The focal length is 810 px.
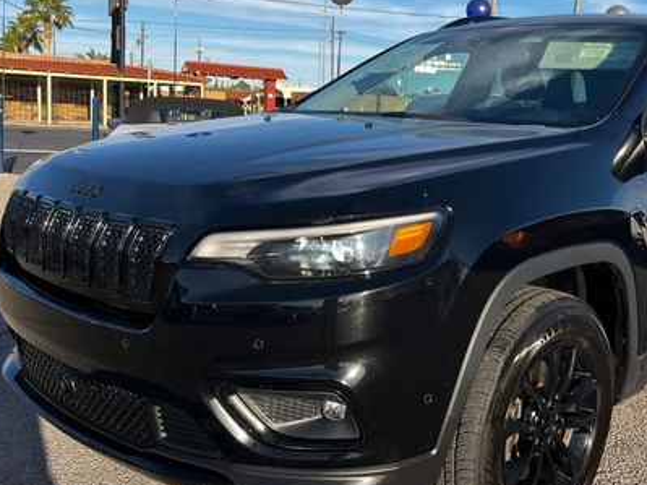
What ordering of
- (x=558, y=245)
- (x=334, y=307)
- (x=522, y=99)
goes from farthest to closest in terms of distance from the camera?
(x=522, y=99)
(x=558, y=245)
(x=334, y=307)

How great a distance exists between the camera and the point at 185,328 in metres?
2.09

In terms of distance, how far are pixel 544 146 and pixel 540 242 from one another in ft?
1.19

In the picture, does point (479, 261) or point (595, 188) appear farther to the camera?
point (595, 188)

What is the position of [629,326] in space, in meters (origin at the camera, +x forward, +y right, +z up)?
(2.74, 1.06, -0.29)

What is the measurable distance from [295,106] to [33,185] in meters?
1.68

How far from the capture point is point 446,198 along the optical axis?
84.3 inches

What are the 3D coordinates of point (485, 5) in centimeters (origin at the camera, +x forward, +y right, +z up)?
(1747, 354, 518)

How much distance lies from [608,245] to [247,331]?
49.1 inches

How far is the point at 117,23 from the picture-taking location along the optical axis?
9.96 metres

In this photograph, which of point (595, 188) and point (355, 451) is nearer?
point (355, 451)

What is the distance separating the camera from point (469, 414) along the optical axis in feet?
7.37

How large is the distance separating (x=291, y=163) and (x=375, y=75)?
1.86 meters

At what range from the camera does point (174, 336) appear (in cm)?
211

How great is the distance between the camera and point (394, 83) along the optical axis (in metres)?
3.83

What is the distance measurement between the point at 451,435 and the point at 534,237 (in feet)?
2.00

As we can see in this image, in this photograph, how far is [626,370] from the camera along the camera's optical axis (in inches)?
111

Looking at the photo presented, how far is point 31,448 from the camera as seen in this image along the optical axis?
331 cm

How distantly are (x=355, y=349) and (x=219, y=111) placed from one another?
6.10m

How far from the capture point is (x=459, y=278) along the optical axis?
2.11 meters

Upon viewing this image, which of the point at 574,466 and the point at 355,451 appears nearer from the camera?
the point at 355,451

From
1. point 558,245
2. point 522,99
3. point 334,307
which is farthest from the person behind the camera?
point 522,99

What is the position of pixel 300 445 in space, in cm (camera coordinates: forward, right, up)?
(209, -6, -51)
